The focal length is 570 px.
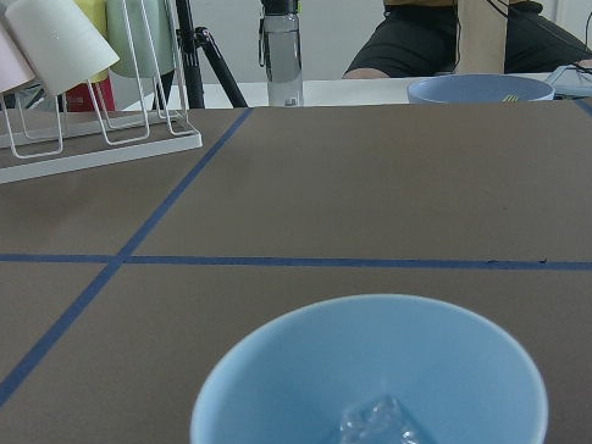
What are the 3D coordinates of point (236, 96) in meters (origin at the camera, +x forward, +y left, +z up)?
(0.945, 0.100, 0.210)

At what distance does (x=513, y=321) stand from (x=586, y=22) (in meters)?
2.518

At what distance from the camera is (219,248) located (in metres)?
0.386

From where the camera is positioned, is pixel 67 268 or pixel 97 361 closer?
pixel 97 361

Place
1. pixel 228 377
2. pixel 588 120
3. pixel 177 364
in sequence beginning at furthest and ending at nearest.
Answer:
pixel 588 120
pixel 177 364
pixel 228 377

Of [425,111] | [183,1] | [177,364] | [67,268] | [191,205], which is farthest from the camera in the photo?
[183,1]

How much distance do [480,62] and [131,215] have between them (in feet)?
3.319

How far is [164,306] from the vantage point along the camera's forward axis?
1.067ft

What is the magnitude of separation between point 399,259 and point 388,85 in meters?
0.997

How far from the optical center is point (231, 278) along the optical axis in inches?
13.71

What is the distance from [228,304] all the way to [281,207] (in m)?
0.131

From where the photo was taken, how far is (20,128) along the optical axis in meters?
0.683

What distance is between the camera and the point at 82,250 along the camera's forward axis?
1.296 ft

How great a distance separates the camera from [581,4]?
2.330 meters

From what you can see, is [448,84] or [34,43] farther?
[448,84]

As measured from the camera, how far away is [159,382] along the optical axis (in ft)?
0.880

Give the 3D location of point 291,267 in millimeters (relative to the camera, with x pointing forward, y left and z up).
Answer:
(356, 3, -28)

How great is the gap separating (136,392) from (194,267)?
0.367ft

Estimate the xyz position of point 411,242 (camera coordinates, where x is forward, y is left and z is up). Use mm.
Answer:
(375, -77, -13)

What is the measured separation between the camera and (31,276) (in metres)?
0.368

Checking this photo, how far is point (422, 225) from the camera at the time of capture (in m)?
0.396

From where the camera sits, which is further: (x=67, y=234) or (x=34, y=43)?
(x=34, y=43)

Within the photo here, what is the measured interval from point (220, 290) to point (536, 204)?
241 millimetres
